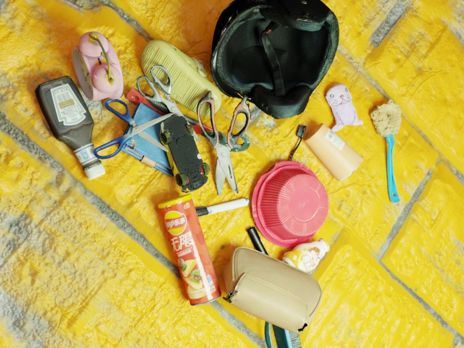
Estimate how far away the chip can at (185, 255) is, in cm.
104.1
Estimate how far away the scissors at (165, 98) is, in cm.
103.1
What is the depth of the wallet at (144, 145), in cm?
104.1
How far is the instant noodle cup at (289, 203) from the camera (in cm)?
113.2
